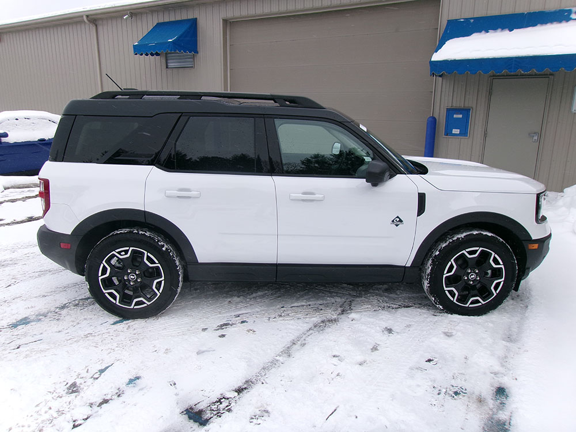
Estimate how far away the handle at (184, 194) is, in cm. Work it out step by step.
Edges: (164, 194), (200, 194)
Actual size ≈ 26.3 cm
Size in pixels = 200 − 164 = 36 px
Focal length ≈ 450 px
Depth = focal length × actual size / size in pixels = 450 × 26.3 / 36 = 328.8 cm
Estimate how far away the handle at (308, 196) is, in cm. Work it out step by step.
Edges: (289, 196), (324, 197)
Actual size ≈ 26.2 cm
Size in pixels = √((324 − 289)² + (197 − 196)²) = 35 px
Depth = focal length × actual size / size in pixels = 450 × 26.2 / 35 = 336.9 cm
